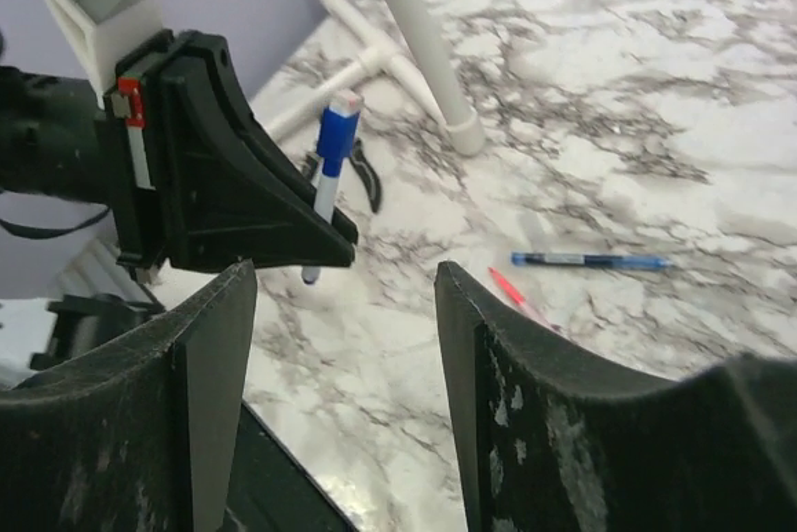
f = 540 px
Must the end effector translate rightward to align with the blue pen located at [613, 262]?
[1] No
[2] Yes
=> [2]
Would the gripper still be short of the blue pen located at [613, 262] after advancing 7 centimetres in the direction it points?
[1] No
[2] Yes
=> [2]
